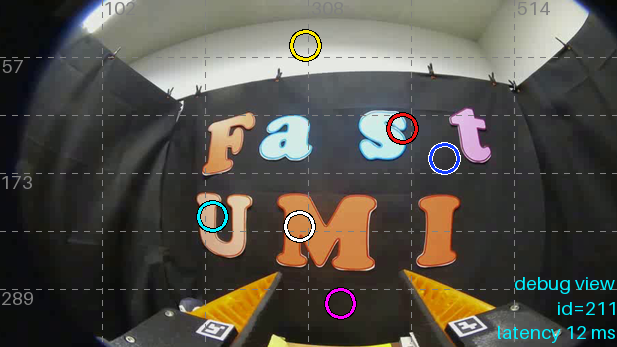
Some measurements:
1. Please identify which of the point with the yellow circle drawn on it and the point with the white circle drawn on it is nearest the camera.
The point with the white circle drawn on it sits closer.
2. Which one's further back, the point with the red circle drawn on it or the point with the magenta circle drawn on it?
My answer is the point with the red circle drawn on it.
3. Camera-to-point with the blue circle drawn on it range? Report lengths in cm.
74.5 centimeters or so.
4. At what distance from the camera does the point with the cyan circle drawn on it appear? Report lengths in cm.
I'd say 89.0 centimeters.
